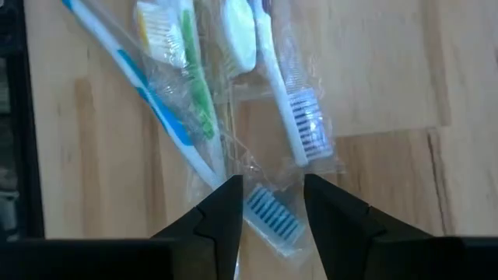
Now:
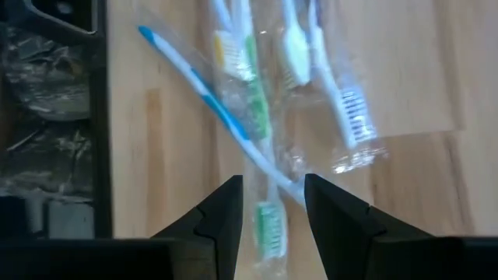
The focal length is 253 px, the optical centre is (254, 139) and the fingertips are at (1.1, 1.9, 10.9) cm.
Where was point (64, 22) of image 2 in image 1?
out of view
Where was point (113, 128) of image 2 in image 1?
[38, 127]
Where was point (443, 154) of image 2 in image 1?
[424, 153]
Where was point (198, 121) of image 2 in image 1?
[135, 118]
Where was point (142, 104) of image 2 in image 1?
[70, 98]
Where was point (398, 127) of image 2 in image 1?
[368, 125]
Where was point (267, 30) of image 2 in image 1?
[205, 2]
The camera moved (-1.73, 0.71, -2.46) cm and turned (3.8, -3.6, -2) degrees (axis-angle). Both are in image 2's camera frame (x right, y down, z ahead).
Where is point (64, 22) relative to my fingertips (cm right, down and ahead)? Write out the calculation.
Match in image 1: out of view, so can't triangulate
Depth by eye ≈ 17.1 cm
Right of the camera ≈ -13.0 cm
Down from the camera ≈ -8.1 cm
From the fingertips = (right, down, depth) - fingertips = (-13.0, -8.1, 17.1) - (1.1, 1.9, 10.9) = (-14.1, -10.0, 6.2) cm
Between the fingers? no
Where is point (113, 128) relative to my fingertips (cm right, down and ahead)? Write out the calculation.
Match in image 1: (38, 127)
Lens distortion: small
With the camera's turn undone = (38, 127) rotated by (-3.8, 3.6, 2) degrees = (65, 137)
Disparity in x = 65 - 113 = -48 px
Pixels from centre = 65 - 254 = -189 px
Depth = (focal length × move right - pixels from centre × move ahead) / disparity = (253 × (-1.73) - (-189) × (-2.46)) / (-48) = (-437.69 - 464.94) / (-48) = -902.63 / (-48) = 18.8 cm
Right of the camera = (x - centre x) × depth / focal length = (113 - 254) × 18.8 / 253 = -10.5 cm
Down from the camera = (y - centre y) × depth / focal length = (128 - 139) × 18.8 / 253 = -0.8 cm
From the fingertips = (right, down, depth) - fingertips = (-10.5, -0.8, 18.8) - (1.1, 1.9, 10.9) = (-11.6, -2.7, 7.9) cm
Between the fingers? no
